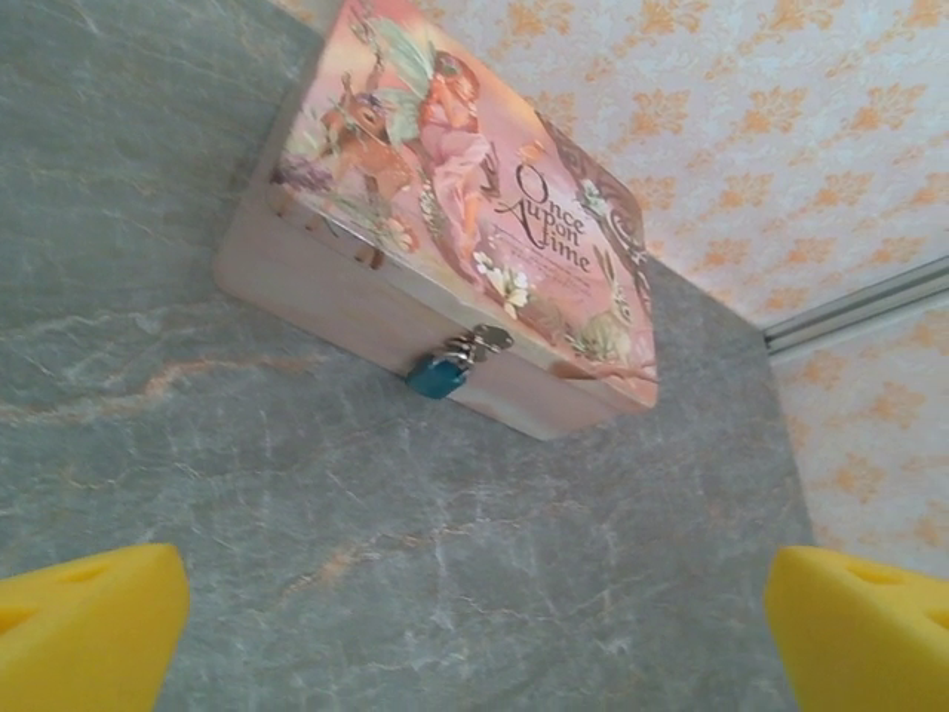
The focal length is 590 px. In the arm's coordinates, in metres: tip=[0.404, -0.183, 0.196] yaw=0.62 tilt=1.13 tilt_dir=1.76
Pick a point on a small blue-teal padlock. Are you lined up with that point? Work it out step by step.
Small blue-teal padlock: pixel (439, 371)
Spot straight below the gripper: (151, 634)
Error right in the picture ~ 0.099 m
Error up in the picture ~ 0.128 m
Picture right, in the arm's axes = (cos(yaw), sin(yaw)) = (cos(0.62), sin(0.62)) = (0.814, 0.581)
Picture up, in the arm's axes = (-sin(yaw), cos(yaw)) = (-0.581, 0.814)
Move = error right * picture right + error up * picture up = 0.099 * (0.814, 0.581) + 0.128 * (-0.581, 0.814) = (0.006, 0.162) m
Goal = tip + move = (0.404, -0.183) + (0.006, 0.162) = (0.410, -0.021) m
Length of the move = sqrt(0.006**2 + 0.162**2) = 0.162 m
Lined up (within 0.02 m)? 0.162 >= 0.02, so no
